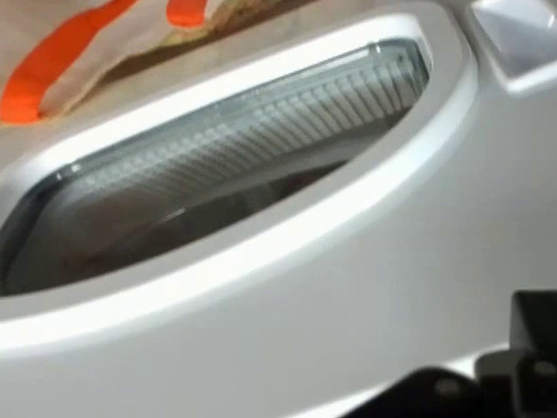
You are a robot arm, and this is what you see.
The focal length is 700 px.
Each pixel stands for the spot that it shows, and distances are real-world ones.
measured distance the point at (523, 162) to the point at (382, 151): 6.9 centimetres
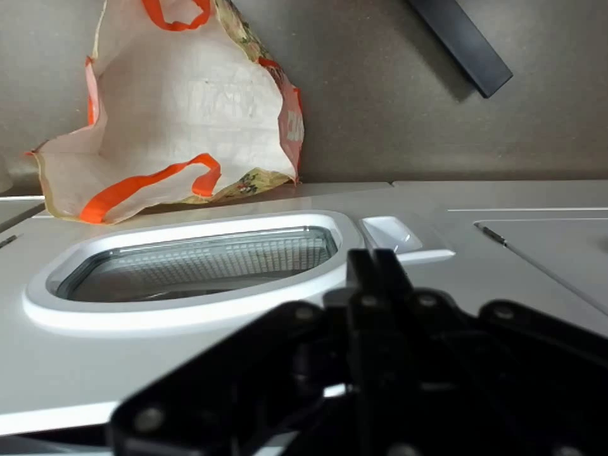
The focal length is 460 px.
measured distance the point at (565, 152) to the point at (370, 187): 50.7 centimetres
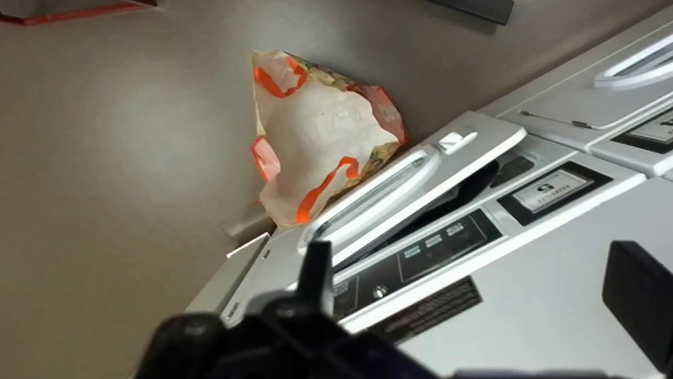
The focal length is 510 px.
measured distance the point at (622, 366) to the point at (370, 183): 81.1 centimetres
